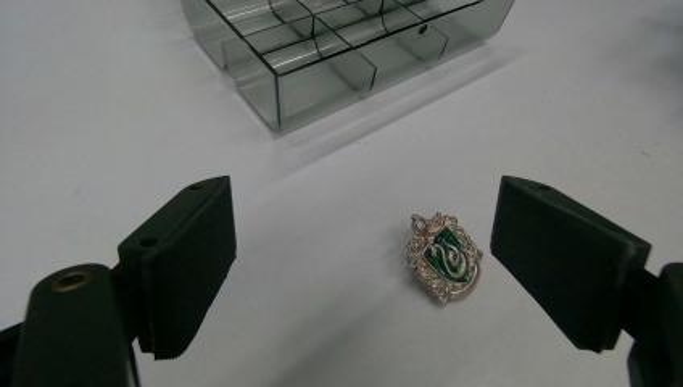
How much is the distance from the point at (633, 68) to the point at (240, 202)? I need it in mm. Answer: 301
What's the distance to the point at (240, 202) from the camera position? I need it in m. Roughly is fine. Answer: 0.17
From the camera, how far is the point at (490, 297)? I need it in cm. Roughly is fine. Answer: 15
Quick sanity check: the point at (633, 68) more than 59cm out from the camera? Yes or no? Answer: no
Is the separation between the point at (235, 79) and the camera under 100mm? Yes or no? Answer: no
